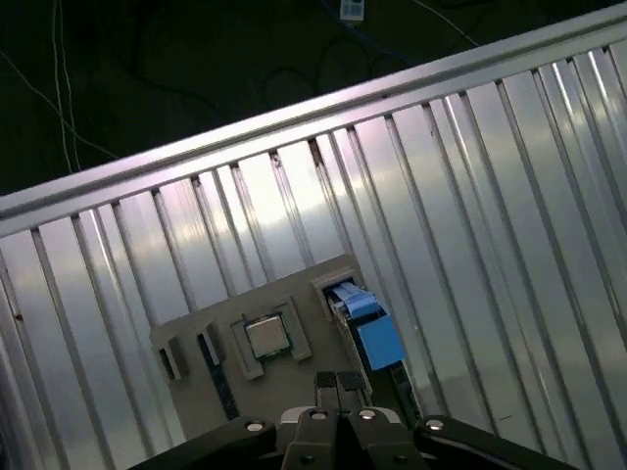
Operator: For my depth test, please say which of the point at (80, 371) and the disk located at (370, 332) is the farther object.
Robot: The point at (80, 371), I'd say.
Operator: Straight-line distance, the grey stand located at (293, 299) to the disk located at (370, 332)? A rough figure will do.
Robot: Roughly 16 centimetres.
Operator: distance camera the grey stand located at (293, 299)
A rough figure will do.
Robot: Maybe 37 centimetres.
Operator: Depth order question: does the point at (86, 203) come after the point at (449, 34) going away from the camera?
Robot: No.
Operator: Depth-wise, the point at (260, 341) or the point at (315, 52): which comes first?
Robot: The point at (260, 341), I think.
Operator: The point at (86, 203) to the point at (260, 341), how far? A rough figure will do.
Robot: Around 21 centimetres.
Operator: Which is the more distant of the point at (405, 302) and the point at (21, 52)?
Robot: It would be the point at (21, 52).
